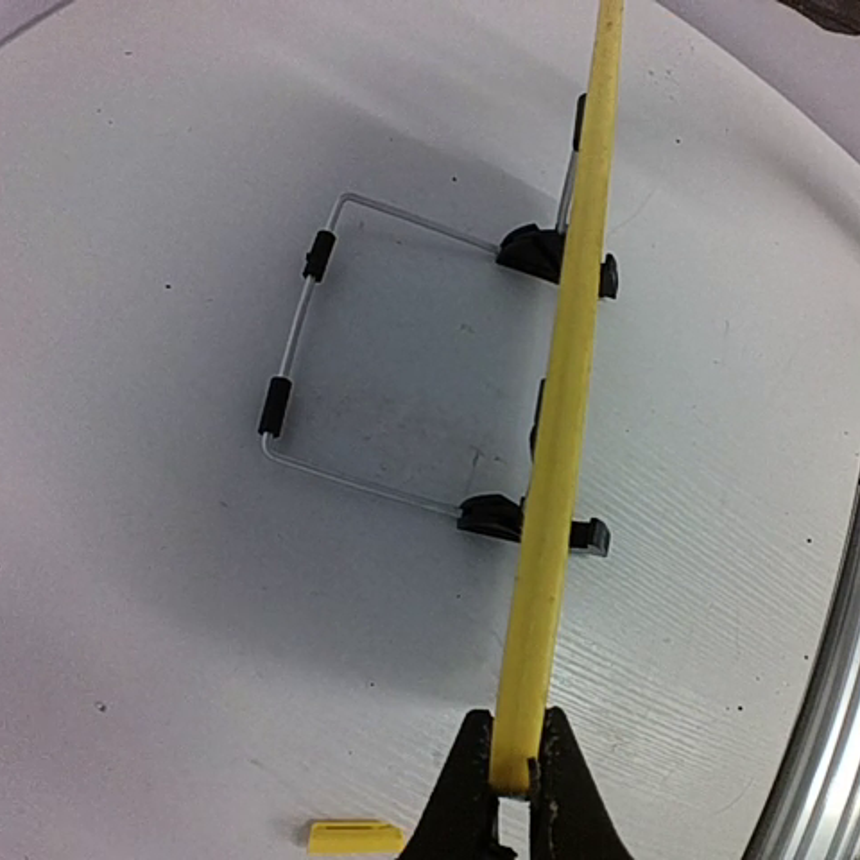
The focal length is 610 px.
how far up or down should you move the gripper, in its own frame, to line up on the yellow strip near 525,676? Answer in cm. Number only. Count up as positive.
+3.0
